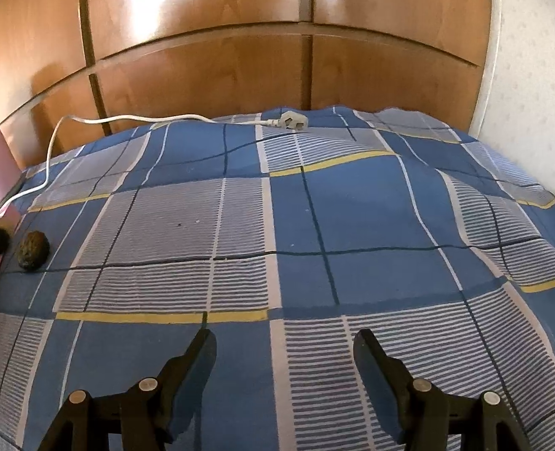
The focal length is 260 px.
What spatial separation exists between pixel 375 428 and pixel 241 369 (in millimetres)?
72

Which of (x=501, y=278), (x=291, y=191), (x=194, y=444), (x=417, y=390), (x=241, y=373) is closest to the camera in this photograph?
(x=417, y=390)

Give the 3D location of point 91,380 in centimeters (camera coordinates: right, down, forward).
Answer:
(-10.8, 8.3, 9.9)

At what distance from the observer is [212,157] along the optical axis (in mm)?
284

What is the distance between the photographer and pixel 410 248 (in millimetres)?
175

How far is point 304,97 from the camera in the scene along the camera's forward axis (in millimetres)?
421

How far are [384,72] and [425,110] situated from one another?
12.0 cm

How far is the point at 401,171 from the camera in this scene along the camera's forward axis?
215 mm

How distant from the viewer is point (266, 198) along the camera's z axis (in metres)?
0.222

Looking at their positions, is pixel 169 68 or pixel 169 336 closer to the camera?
pixel 169 336

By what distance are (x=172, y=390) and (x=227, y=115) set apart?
1.452 ft

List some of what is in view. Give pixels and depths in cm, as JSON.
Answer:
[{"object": "bedspread", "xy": [332, 222], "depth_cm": 19.7}, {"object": "wooden panels", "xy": [206, 74], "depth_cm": 37.5}]

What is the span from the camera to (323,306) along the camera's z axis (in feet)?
0.460

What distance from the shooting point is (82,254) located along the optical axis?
17.9 cm

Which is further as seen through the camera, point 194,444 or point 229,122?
point 229,122

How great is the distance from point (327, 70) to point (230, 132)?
23.5 centimetres

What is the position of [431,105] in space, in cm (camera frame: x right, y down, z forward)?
(30.4, -25.6, 41.9)

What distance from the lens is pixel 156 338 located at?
0.125 meters
